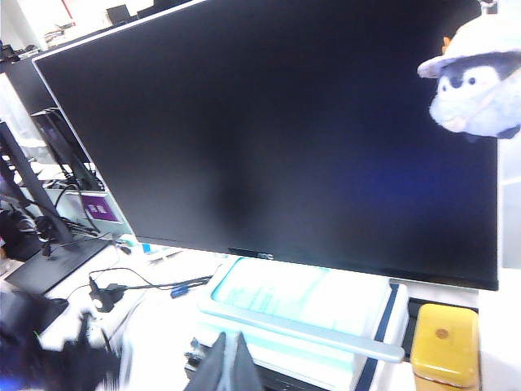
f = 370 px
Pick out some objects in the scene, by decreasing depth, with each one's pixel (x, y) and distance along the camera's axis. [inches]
1. black computer monitor: [10, 192], 41.5 in
2. black computer monitor: [66, 150], 40.9 in
3. black monitor stand: [40, 273], 40.1 in
4. purple label sign: [98, 207], 39.6 in
5. black computer monitor: [33, 94], 39.4 in
6. black cable: [204, 279], 31.1 in
7. yellow case: [444, 353], 14.7 in
8. black computer monitor: [303, 131], 13.9 in
9. penguin plush toy: [478, 73], 8.4 in

